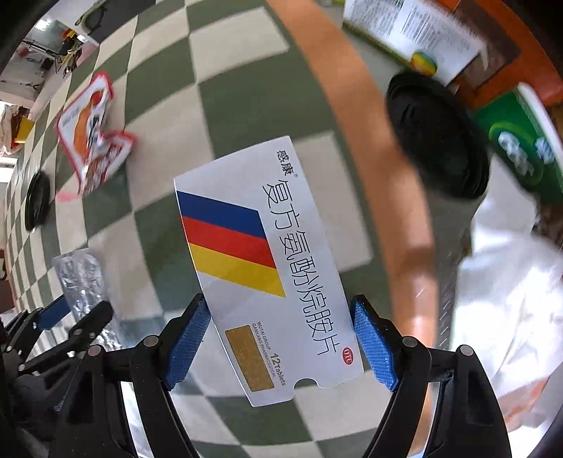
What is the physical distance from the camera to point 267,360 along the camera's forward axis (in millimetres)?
116

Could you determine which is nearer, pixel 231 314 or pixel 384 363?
pixel 384 363

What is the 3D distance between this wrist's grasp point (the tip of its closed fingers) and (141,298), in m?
0.108

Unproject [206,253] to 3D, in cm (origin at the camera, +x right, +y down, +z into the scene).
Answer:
(-4.3, 0.8, 11.9)

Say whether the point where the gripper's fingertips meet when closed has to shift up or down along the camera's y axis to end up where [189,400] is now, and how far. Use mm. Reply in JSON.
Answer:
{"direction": "down", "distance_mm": 105}

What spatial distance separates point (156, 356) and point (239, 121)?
14.1cm

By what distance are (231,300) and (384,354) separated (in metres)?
0.085

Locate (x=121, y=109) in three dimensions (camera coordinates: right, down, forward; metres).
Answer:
(-0.148, -0.122, 0.132)

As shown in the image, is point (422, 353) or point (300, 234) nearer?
point (422, 353)

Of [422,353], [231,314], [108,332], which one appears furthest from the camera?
[108,332]

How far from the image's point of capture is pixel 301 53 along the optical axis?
4.77 inches

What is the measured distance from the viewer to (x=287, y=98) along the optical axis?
125mm

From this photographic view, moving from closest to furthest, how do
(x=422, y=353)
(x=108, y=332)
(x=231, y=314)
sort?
(x=422, y=353)
(x=231, y=314)
(x=108, y=332)

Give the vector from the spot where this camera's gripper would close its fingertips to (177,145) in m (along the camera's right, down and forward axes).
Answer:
(-0.074, -0.103, 0.002)

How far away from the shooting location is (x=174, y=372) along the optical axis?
0.063m

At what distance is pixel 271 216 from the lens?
0.122 m

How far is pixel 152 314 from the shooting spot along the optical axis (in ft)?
0.452

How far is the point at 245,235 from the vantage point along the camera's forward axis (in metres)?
0.121

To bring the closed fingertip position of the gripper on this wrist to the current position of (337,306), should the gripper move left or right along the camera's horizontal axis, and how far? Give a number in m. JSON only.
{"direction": "right", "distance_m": 0.032}

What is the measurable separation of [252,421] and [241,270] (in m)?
0.140

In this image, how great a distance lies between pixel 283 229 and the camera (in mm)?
121

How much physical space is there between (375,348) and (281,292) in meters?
0.059

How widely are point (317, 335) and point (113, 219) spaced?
0.568 feet

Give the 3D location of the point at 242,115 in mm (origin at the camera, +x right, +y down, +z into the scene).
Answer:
(-25, -84, 128)

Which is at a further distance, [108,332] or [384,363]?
[108,332]

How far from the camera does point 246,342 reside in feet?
0.383

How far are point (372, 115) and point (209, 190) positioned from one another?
0.120 metres
